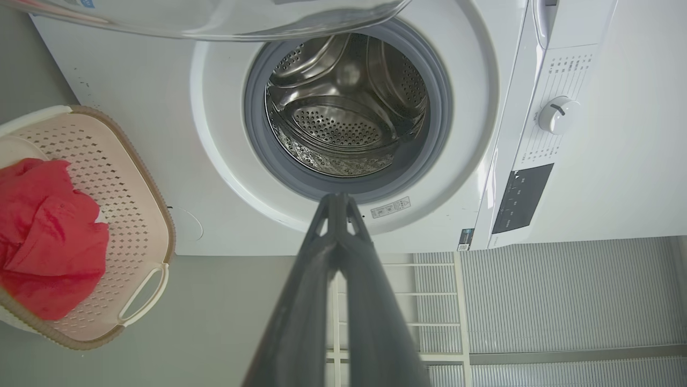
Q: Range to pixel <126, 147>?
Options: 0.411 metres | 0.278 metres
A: 0.411 metres
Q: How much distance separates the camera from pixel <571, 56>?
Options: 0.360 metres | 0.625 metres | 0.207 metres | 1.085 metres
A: 0.360 metres
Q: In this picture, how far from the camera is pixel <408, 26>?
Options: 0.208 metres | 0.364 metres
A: 0.364 metres
